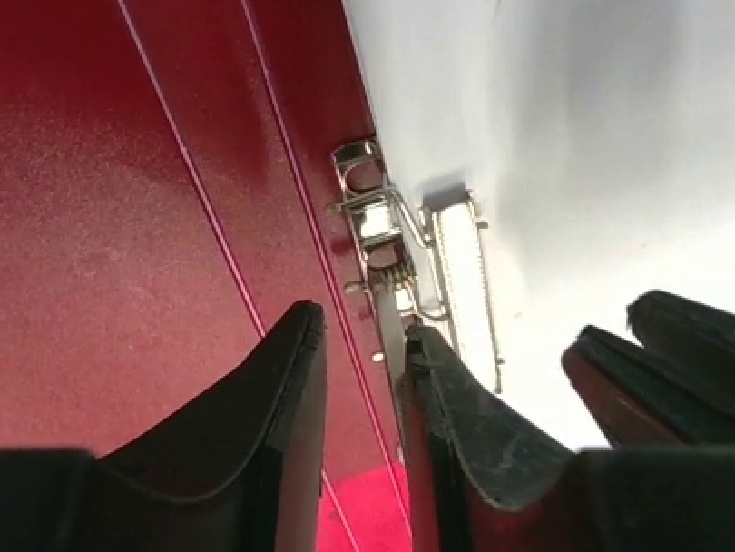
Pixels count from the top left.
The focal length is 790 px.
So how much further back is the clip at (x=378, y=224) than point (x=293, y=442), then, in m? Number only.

0.076

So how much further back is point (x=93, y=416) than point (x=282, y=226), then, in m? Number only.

0.027

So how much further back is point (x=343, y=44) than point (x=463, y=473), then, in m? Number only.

0.062

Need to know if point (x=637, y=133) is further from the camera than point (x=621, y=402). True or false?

True

